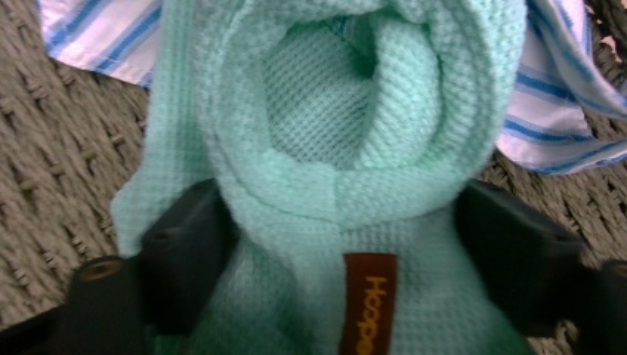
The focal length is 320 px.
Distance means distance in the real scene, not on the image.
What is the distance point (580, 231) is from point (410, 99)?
3.47 inches

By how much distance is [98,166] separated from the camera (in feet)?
0.348

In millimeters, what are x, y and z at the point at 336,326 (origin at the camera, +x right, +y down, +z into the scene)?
(5, 34, 74)

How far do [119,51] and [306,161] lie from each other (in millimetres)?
75

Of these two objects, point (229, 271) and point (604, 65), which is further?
point (604, 65)

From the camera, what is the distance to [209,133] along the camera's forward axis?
7.8cm

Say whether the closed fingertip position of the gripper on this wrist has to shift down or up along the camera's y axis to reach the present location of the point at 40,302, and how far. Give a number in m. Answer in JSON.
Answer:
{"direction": "down", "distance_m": 0.033}

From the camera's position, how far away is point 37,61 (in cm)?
10.5

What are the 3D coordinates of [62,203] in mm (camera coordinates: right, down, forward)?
(-83, 8, 105)

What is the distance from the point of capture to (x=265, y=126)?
0.086 m

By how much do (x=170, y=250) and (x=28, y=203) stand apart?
0.079m

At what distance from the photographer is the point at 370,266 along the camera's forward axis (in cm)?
7.7

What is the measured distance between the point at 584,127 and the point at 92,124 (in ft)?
0.553

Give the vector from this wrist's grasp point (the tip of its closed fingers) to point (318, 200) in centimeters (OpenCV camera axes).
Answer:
(-0.8, -0.2, -3.2)

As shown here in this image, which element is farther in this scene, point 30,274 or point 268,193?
point 30,274

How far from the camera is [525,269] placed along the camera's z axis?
0.067 m

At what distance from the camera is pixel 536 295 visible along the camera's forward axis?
6.5cm

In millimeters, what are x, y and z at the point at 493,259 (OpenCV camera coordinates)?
(43, 19, 76)

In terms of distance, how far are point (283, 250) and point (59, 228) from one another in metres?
0.080

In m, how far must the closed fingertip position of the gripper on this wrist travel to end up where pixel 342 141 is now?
0.030

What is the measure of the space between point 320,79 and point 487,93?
1.67 inches

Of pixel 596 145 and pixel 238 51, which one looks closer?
pixel 238 51

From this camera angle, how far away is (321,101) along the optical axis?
89 mm

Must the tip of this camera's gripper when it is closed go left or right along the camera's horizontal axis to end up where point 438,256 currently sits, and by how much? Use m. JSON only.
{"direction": "right", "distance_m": 0.023}

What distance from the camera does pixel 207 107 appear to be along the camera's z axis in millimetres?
77
